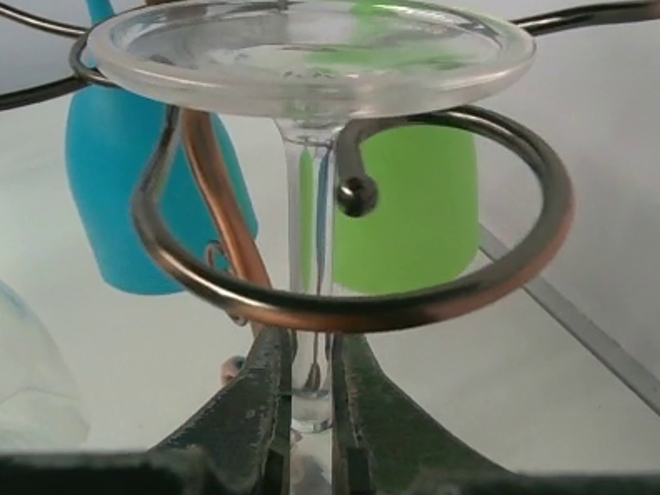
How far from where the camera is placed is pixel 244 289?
0.245 ft

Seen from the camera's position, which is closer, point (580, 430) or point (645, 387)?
point (580, 430)

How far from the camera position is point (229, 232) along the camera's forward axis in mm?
195

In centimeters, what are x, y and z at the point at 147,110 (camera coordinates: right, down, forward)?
(-7.6, -5.7, 27.1)

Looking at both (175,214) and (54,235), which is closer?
(175,214)

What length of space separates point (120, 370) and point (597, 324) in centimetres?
38.7

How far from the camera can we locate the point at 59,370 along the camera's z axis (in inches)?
11.76

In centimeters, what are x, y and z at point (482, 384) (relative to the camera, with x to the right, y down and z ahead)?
(11.3, 10.2, 48.3)

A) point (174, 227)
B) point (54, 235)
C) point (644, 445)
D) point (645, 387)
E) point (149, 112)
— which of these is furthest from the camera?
point (54, 235)

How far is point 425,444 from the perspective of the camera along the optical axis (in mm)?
80

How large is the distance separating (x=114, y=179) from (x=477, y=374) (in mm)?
319

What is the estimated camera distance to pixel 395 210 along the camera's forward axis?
0.274 m

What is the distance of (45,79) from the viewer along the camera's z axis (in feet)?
3.048

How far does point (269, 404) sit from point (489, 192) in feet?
1.823

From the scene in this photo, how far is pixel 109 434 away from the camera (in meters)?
0.450

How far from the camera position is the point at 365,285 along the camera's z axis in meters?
0.296

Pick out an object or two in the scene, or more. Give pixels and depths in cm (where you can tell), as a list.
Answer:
- inverted glass [310, 49]
- rack [369, 310]: 7.4 cm

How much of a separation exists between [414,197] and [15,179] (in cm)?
56.3
